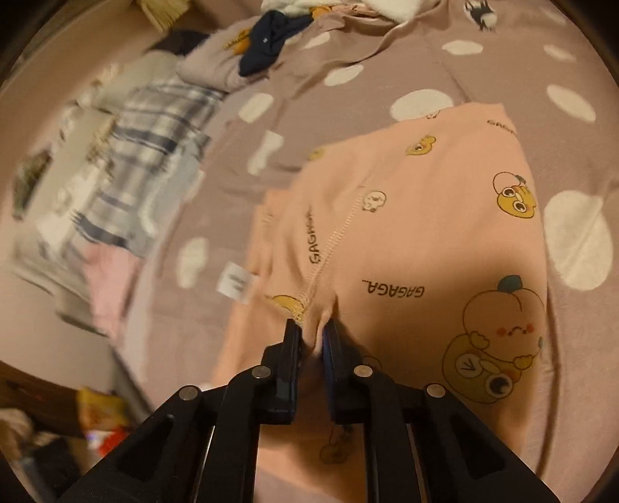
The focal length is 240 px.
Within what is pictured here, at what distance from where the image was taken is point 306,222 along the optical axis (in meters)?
0.140

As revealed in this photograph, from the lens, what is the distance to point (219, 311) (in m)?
0.200

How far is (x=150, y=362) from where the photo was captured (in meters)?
0.247

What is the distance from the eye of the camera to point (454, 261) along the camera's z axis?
0.274 ft

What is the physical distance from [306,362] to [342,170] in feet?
0.384

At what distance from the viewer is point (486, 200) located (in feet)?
0.264

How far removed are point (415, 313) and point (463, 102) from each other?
7.89 inches

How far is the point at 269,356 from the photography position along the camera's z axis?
88mm

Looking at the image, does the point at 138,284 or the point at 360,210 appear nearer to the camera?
the point at 360,210

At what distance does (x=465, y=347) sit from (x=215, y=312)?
7.63 inches

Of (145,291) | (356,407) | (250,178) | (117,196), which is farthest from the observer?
(117,196)

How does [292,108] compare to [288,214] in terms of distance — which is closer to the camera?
[288,214]

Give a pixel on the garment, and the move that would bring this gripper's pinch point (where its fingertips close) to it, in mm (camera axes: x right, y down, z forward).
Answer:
(425, 231), offset (51, -51, -33)

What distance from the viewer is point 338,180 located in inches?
5.70

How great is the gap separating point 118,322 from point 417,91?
578 mm

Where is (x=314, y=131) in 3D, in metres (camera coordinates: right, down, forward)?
(0.007, -0.145, 0.229)

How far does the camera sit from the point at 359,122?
0.199 metres

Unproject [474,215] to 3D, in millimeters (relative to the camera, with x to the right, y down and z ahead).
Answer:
(71, -22, 83)
